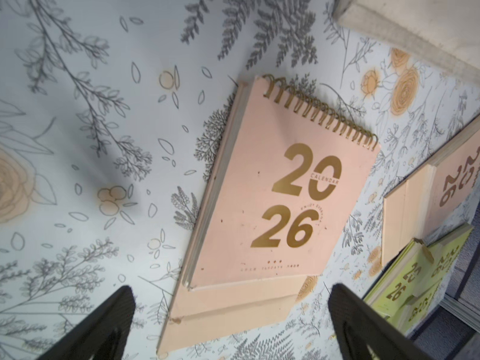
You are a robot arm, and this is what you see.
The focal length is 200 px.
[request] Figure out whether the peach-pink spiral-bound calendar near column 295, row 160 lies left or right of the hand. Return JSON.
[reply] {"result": "right"}
